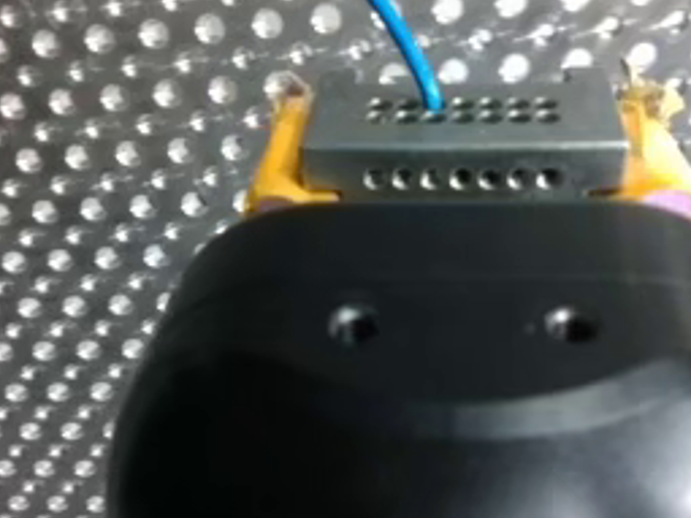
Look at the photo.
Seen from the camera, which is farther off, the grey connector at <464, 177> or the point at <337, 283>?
The grey connector at <464, 177>.

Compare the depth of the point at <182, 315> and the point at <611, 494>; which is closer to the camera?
The point at <611, 494>.

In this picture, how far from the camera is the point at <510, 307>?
7.3 cm.

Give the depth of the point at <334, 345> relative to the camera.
7.1 cm.

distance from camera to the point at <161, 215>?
31.7 cm.

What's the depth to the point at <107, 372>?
35.4 cm.

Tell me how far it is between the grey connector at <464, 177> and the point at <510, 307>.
5.4 cm.

